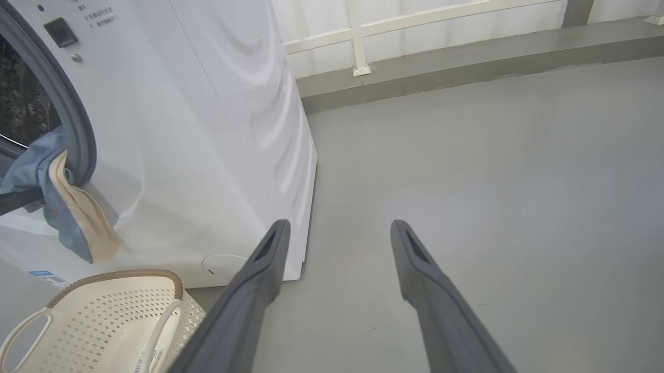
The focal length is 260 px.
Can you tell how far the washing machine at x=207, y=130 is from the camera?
10.1 in
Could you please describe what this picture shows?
A white front-loading laundry machine with blue-grey and tan fabric hanging out of its opening stands on a grey floor beside a cream plastic basket, with gripper fingers in the foreground.
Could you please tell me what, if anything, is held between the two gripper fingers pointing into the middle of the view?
Nothing is held between those two fingers.
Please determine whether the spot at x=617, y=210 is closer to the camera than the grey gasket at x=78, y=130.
nope
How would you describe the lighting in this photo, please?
Bright and fairly even
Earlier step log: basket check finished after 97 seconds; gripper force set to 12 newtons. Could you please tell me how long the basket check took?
97 seconds
